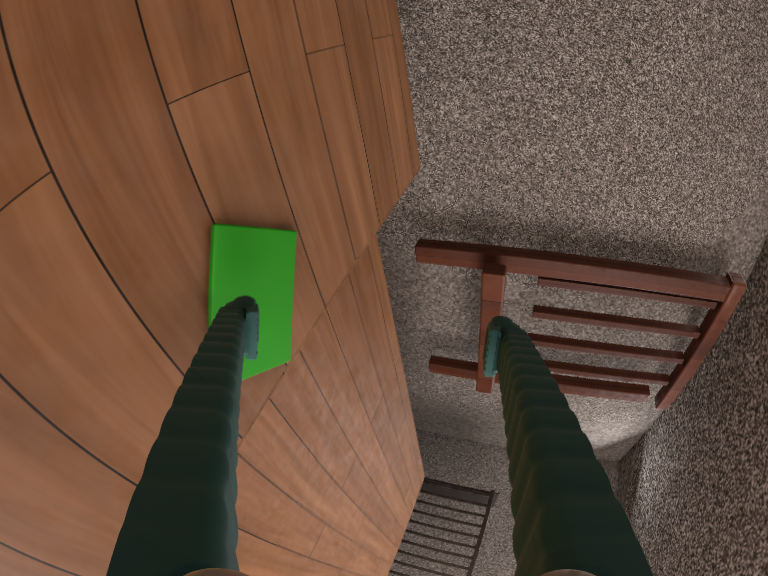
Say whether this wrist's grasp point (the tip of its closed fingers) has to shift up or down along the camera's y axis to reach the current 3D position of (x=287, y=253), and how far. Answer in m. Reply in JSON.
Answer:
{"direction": "up", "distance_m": 0.078}

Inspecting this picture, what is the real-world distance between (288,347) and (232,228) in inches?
6.68

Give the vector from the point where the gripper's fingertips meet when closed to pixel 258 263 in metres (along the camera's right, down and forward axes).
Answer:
(-0.120, -0.064, 0.055)

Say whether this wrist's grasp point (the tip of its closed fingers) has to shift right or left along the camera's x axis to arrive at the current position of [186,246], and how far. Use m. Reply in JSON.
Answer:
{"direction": "left", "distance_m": 0.159}

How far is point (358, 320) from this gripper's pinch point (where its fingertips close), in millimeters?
565

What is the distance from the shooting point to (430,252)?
66.64 inches

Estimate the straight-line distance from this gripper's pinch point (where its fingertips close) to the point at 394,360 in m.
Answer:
0.881

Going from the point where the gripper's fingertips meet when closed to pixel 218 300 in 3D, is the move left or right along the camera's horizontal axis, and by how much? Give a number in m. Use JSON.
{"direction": "left", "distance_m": 0.143}

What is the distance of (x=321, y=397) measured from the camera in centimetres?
73.1

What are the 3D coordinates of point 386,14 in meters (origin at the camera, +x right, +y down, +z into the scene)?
(0.005, -0.527, 0.555)

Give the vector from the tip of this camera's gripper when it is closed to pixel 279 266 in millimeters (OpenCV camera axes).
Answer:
(-107, -63, 88)

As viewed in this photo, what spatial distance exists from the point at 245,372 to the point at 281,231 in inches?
6.22

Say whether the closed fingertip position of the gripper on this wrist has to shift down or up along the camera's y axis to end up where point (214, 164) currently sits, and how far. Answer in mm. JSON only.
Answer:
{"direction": "up", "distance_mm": 150}

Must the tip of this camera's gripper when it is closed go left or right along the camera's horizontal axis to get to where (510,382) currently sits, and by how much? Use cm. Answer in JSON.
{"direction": "right", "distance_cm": 7.5}

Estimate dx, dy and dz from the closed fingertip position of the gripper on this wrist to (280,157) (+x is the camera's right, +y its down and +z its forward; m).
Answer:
(-0.106, -0.184, 0.072)

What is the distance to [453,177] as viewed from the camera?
1.675 meters

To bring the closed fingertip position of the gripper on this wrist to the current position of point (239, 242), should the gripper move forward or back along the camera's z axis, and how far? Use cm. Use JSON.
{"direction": "forward", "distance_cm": 2.5}

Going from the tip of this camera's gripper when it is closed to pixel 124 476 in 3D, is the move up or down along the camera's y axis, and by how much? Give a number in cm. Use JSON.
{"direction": "down", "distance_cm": 11.8}

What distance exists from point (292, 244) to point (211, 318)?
139 mm

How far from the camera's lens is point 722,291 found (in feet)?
3.813
